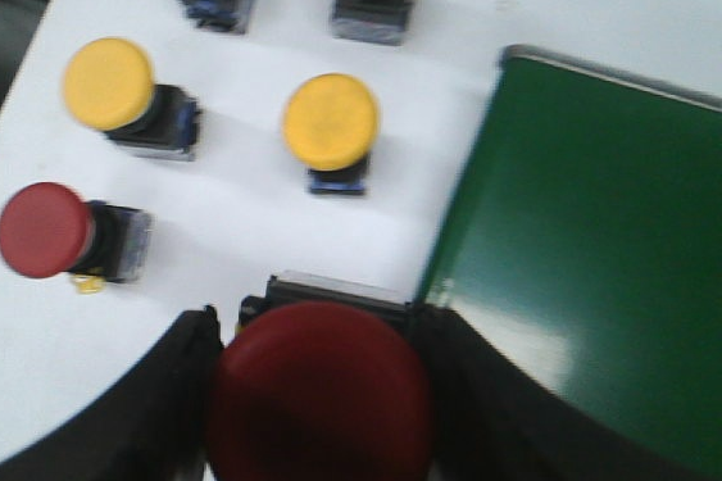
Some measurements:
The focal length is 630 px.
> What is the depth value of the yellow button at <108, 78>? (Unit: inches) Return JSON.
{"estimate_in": 10.0}
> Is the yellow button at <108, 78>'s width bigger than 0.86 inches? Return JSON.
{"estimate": true}
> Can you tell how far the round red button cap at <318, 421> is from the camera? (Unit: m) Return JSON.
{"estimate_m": 0.101}
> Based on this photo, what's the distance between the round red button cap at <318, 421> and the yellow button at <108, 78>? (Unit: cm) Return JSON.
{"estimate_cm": 19.3}
